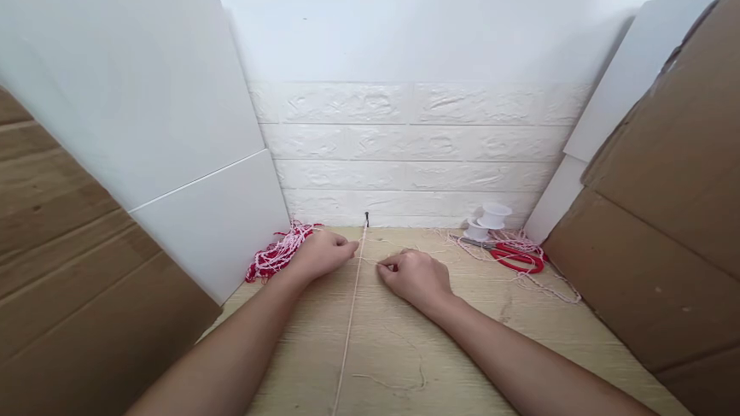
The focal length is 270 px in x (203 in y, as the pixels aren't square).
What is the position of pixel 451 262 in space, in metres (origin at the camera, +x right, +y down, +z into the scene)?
(0.143, 0.126, 0.461)

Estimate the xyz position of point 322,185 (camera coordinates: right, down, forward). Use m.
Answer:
(-0.088, -0.056, 0.512)

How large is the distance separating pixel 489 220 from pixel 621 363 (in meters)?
0.30

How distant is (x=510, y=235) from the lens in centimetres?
52.2

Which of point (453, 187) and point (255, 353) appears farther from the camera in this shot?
point (453, 187)

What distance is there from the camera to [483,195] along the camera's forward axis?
0.51m

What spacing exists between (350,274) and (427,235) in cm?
19.3

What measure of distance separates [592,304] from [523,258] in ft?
0.41

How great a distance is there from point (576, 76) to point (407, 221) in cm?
39.1

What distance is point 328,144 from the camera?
45.2cm

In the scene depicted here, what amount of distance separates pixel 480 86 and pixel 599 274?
38.1 cm

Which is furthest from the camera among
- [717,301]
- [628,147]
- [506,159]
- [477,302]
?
[506,159]

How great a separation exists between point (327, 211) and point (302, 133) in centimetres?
20.2

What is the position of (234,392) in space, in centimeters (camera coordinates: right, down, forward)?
(-12.8, 23.2, 25.1)

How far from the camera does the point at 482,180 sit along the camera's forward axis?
482 millimetres

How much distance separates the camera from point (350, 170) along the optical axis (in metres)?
0.48

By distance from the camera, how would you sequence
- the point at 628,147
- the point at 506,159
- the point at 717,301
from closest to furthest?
the point at 717,301 < the point at 628,147 < the point at 506,159

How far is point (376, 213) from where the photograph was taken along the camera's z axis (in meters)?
0.55

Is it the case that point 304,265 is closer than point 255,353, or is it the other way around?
point 255,353

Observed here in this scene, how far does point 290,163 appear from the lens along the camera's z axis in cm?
48.2

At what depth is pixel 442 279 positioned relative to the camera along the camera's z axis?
37.2cm

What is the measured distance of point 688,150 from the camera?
252mm

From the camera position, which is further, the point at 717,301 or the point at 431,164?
the point at 431,164
